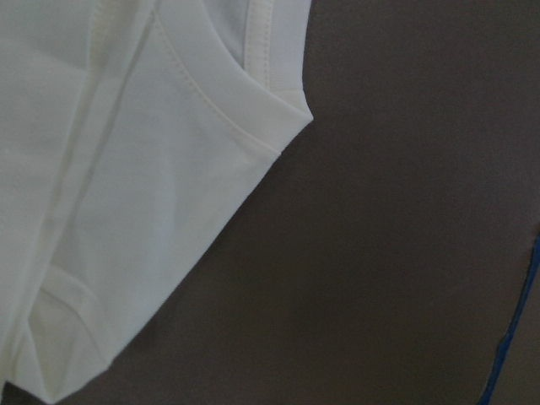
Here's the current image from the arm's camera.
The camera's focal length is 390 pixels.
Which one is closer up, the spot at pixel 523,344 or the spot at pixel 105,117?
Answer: spot at pixel 105,117
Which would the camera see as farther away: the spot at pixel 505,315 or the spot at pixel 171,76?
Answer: spot at pixel 505,315
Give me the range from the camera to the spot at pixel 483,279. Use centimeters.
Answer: 23.1
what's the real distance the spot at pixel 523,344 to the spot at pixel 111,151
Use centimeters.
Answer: 26.7
